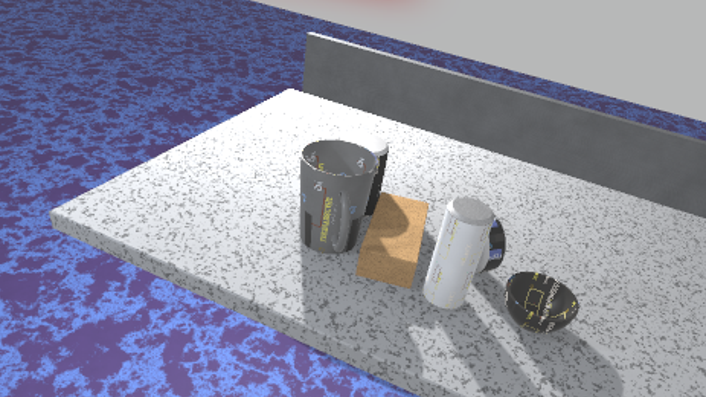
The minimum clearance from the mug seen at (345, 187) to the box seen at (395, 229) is 1.1 cm.
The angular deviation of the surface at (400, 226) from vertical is 90°.
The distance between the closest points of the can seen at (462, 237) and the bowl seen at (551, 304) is 4.1 cm.
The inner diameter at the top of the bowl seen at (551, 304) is 7.9 cm.
